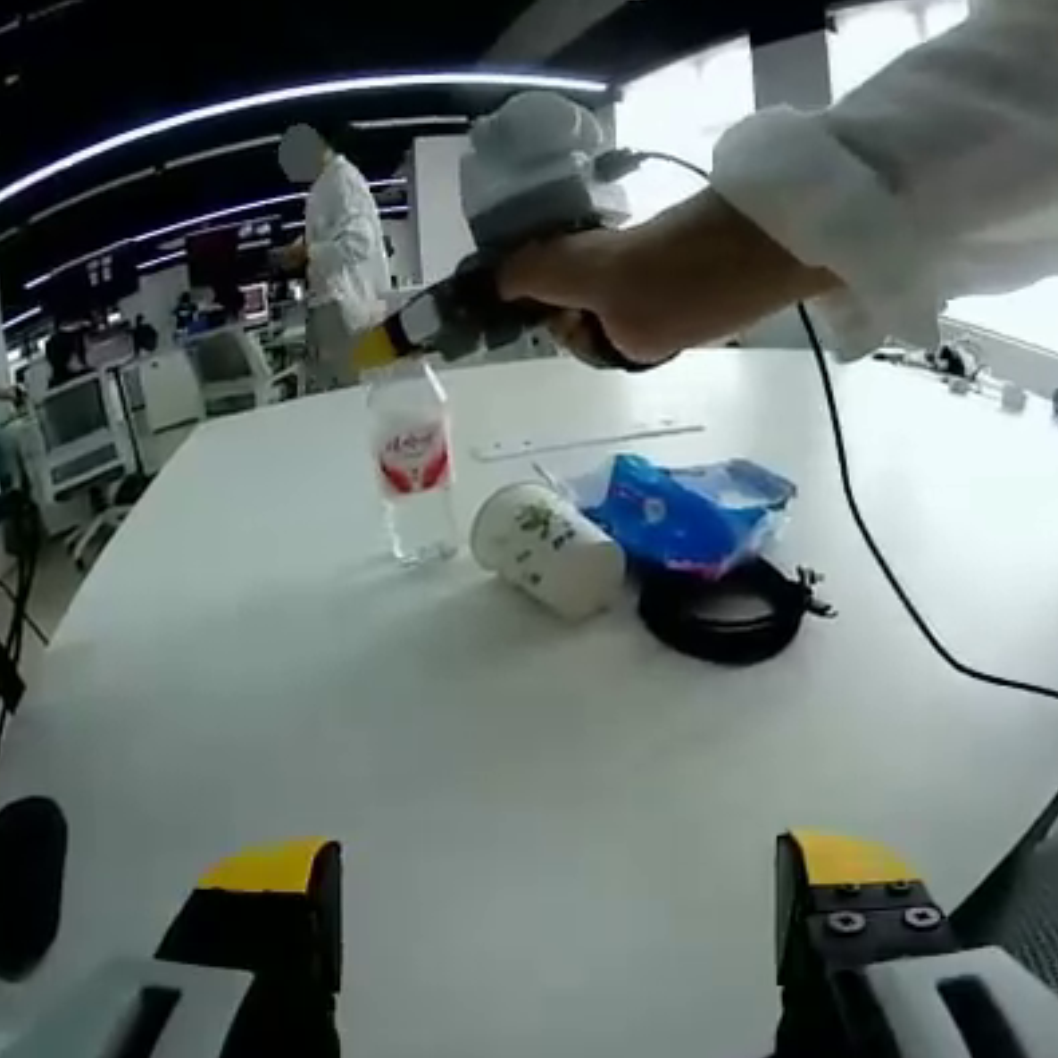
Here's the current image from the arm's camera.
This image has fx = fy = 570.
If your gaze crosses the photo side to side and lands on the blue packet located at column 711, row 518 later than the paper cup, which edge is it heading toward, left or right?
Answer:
Right.
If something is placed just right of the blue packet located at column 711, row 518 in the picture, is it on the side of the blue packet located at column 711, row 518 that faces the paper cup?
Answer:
No.
